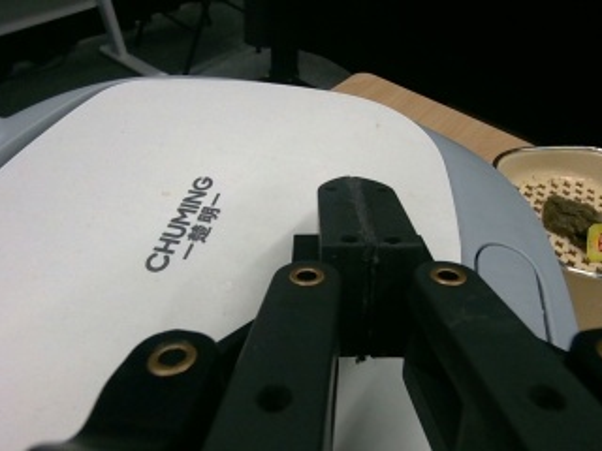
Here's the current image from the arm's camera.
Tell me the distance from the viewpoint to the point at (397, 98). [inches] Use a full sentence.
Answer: The range from the camera to the point at (397, 98) is 24.8 inches.
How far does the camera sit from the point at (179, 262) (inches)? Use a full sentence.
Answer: The camera sees the point at (179, 262) at a depth of 4.2 inches.
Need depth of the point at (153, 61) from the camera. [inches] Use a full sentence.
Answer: The point at (153, 61) has a depth from the camera of 77.1 inches.
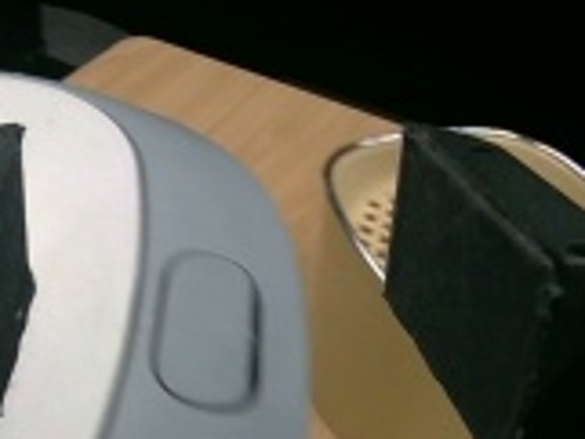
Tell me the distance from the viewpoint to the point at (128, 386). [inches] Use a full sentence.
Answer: The range from the camera to the point at (128, 386) is 5.6 inches.
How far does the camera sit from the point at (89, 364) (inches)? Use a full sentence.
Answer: The camera sees the point at (89, 364) at a depth of 5.7 inches.
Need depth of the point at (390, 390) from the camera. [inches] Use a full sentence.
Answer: The point at (390, 390) has a depth from the camera of 15.5 inches.
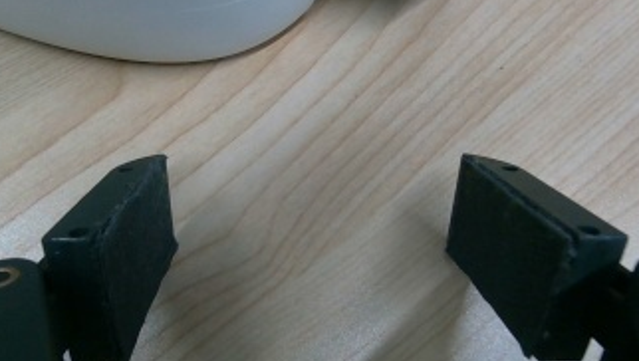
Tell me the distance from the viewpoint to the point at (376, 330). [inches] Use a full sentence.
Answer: The range from the camera to the point at (376, 330) is 3.8 inches.
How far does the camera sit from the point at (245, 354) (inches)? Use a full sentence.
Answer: The camera sees the point at (245, 354) at a depth of 3.5 inches.
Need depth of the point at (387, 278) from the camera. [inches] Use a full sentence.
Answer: The point at (387, 278) has a depth from the camera of 4.0 inches.
